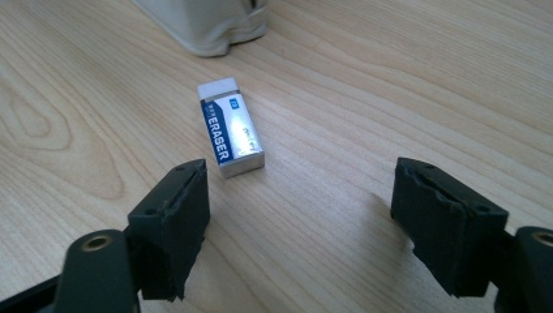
Q: Estimate depth: the eraser.
A: Roughly 0.107 m.
Q: From this photo, how wide is the eraser?
A: 0.017 m
